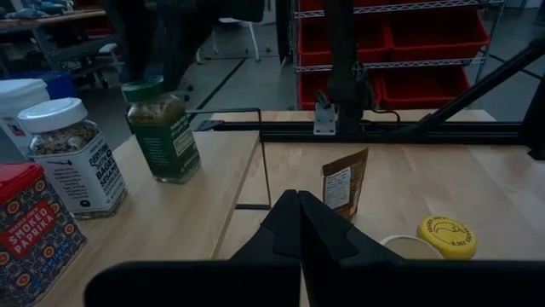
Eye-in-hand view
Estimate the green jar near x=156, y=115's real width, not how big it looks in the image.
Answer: 51 millimeters
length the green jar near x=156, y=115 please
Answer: 108 millimeters
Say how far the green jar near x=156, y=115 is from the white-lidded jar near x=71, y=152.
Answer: 74 millimeters
